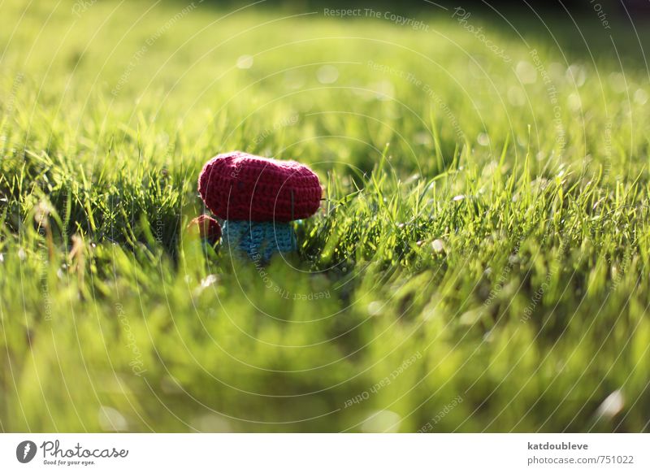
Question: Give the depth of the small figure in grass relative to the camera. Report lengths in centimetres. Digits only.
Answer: 52.0

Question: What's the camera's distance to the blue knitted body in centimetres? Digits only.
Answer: 53.4

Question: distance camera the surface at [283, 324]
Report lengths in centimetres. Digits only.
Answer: 47.3

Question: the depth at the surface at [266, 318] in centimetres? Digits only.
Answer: 47.3

